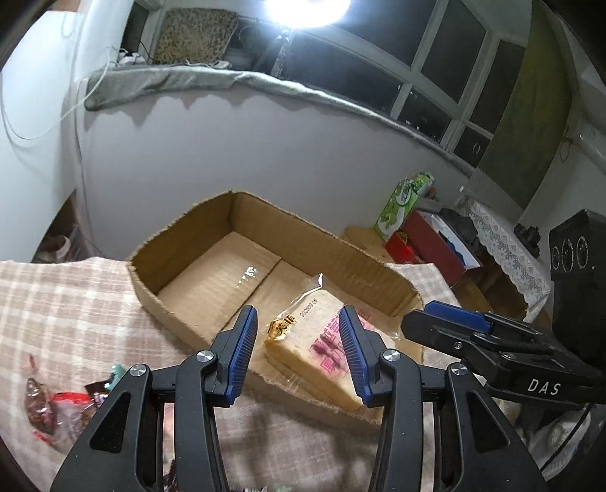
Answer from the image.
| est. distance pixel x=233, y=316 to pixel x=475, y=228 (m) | 1.198 |
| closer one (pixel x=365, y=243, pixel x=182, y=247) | pixel x=182, y=247 |
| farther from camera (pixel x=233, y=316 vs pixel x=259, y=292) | pixel x=259, y=292 |
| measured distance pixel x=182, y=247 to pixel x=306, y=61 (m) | 1.313 |
